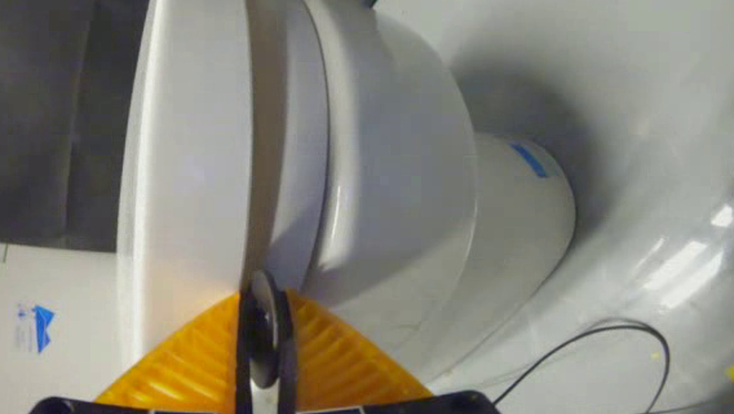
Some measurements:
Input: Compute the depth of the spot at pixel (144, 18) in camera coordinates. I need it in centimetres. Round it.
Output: ~71 centimetres.
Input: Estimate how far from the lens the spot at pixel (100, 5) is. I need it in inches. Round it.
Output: ~25 inches.
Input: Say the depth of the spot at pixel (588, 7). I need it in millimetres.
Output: ~444 millimetres.
